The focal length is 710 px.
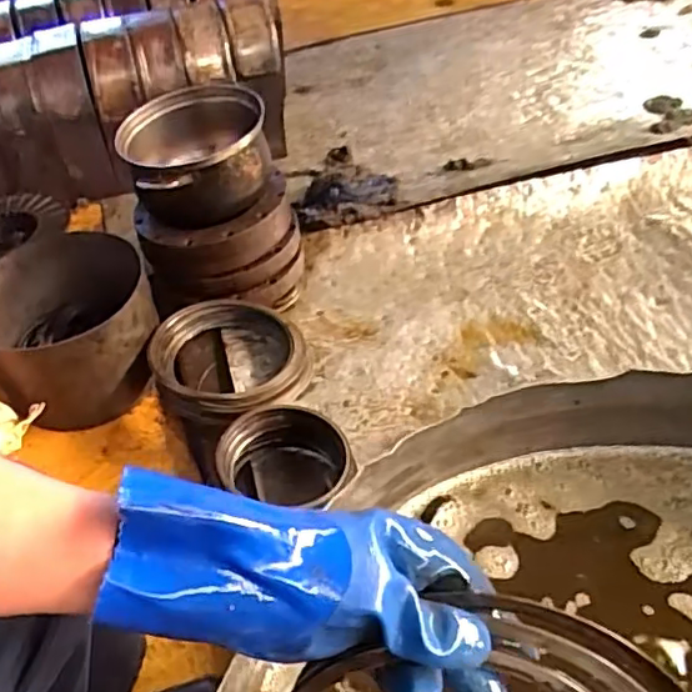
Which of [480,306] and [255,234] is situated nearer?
[255,234]

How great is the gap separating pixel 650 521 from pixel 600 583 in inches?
2.62

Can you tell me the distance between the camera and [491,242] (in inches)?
46.59

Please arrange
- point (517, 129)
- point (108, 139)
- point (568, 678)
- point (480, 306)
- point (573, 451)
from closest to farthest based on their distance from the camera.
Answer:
point (568, 678) < point (573, 451) < point (480, 306) < point (108, 139) < point (517, 129)

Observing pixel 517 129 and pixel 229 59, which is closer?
pixel 229 59

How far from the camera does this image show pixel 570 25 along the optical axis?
6.089 feet

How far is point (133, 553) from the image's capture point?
32.2cm

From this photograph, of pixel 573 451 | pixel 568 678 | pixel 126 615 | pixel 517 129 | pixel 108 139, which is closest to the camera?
pixel 126 615

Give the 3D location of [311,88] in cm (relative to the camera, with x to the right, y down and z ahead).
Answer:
(-8.3, -57.6, 159.8)

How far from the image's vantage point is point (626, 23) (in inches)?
72.68

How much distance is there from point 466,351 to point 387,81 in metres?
0.913

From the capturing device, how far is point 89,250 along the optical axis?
1.018 meters

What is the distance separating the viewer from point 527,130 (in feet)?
4.967

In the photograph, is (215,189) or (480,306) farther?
(480,306)

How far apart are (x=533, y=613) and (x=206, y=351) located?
0.701 meters

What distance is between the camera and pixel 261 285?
101.6 cm

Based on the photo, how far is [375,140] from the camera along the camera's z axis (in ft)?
4.751

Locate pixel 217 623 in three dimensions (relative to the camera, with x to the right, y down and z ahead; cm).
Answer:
(-6.3, 13.6, 33.8)

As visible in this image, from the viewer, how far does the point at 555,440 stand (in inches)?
21.97

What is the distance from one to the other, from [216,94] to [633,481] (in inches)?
30.69

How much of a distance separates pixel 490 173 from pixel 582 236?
0.229 m

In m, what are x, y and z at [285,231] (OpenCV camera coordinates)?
(-0.092, -0.167, 1.032)

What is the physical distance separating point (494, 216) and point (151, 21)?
0.718 meters
